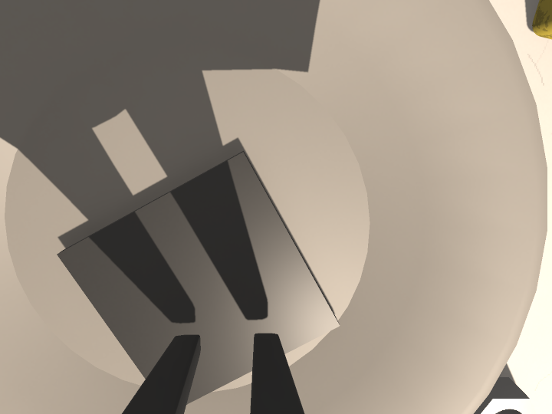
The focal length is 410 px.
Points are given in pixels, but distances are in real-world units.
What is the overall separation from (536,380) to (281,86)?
12.1 cm

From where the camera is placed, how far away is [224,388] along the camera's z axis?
0.391 feet

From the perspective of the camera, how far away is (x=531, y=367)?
128 millimetres

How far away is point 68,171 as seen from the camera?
0.104m

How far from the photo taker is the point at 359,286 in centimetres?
11.4

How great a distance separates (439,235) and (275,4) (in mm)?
69

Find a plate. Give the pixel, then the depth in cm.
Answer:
[336, 149], 10.6 cm

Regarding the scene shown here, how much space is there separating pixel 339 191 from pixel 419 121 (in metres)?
0.026

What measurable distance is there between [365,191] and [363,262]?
0.79 inches

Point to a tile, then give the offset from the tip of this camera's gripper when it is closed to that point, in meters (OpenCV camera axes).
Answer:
(202,276), offset (-0.007, -0.016, 0.004)

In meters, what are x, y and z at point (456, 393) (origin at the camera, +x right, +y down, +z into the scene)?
(0.047, 0.048, 0.105)

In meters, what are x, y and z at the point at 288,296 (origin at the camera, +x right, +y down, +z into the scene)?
(0.003, 0.024, 0.109)

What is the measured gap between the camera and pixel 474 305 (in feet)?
0.338

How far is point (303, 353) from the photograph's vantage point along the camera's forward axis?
118 millimetres

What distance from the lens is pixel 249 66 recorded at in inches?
3.95

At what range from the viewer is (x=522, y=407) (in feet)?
0.390
